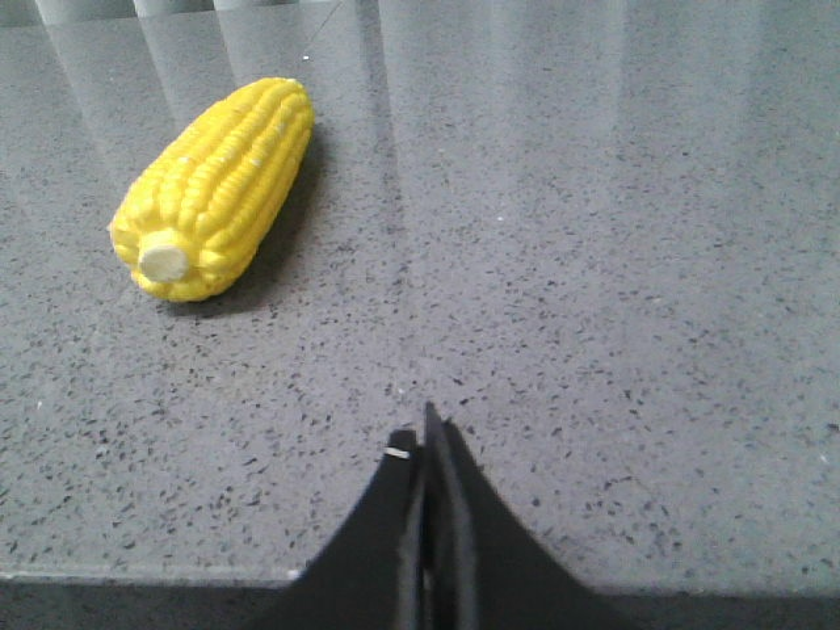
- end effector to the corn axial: 111 mm.
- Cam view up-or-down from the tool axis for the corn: Up.
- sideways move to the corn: Left: 78 mm.
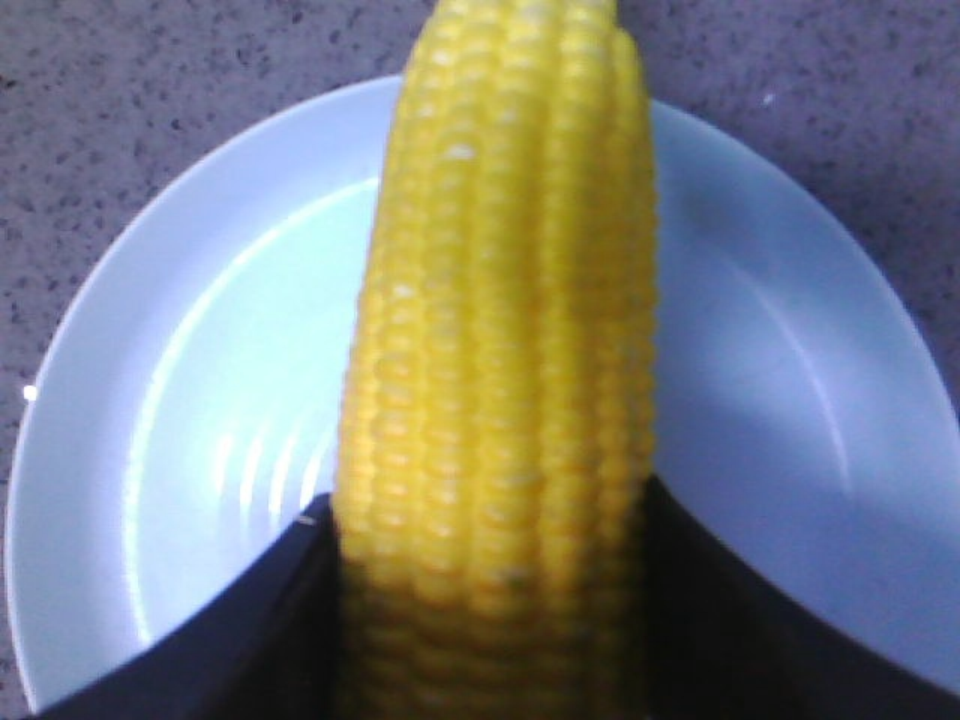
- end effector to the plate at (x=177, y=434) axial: 49 mm.
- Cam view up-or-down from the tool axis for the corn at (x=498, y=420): Up.
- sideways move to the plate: Left: 70 mm.
